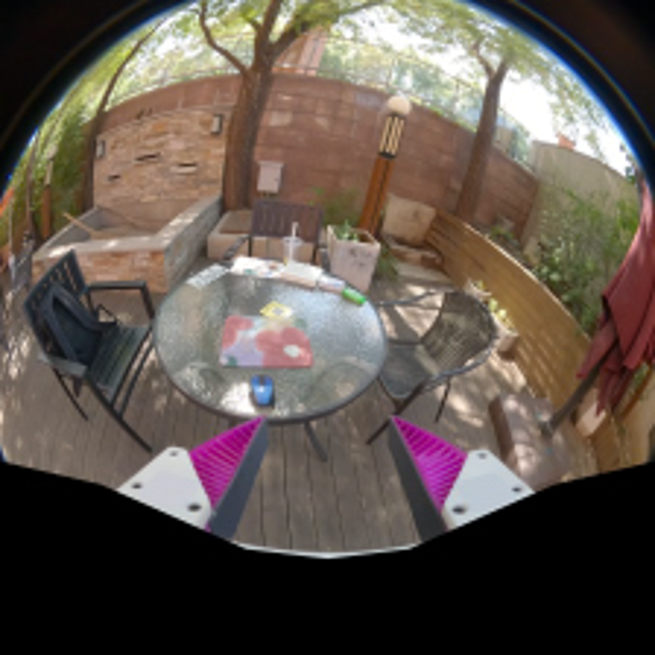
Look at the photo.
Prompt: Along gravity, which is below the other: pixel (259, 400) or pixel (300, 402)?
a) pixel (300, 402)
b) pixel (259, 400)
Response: a)

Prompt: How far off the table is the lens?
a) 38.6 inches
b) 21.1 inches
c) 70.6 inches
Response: b)

